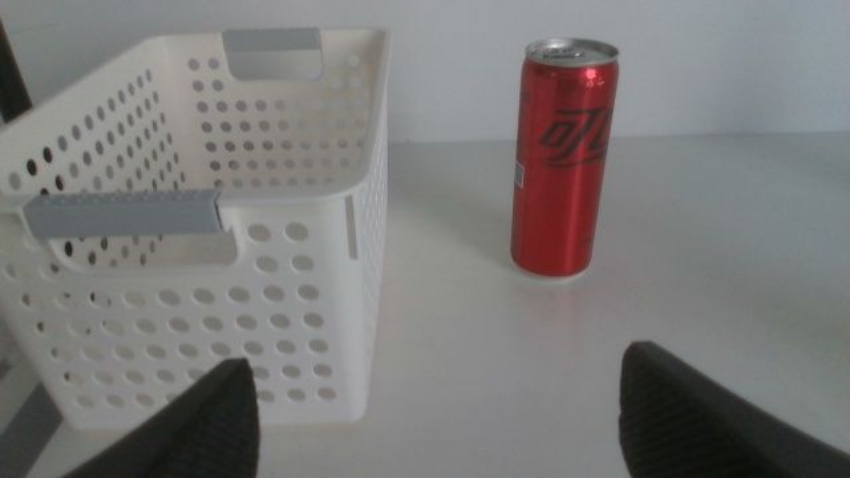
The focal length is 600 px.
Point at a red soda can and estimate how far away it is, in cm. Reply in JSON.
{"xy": [567, 90], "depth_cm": 32.7}
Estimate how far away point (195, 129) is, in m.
0.47
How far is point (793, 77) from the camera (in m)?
0.57
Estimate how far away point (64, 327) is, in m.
0.26
